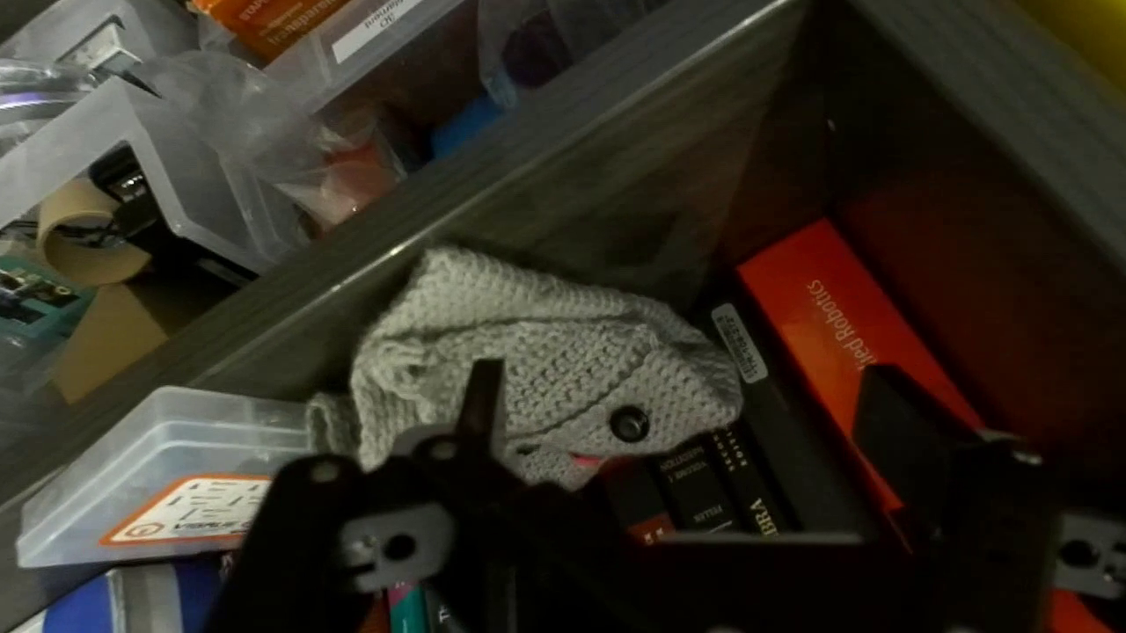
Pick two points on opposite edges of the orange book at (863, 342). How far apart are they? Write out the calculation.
Physical size ≈ 5.0 cm
Edges: (808, 385), (900, 315)
Size in pixels = √((900 − 808)² + (385 − 315)²) = 116 px
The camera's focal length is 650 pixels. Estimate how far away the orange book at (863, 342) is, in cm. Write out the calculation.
Depth = focal length × physical size ÷ size in pixels = 650 × 5.0 ÷ 116 = 28.0 cm
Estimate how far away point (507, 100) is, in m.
0.376
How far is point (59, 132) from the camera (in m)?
0.380
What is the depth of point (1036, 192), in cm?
14.4
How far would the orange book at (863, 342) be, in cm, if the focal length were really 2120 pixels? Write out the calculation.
Depth = focal length × physical size ÷ size in pixels = 2120 × 5.0 ÷ 116 = 91.4 cm
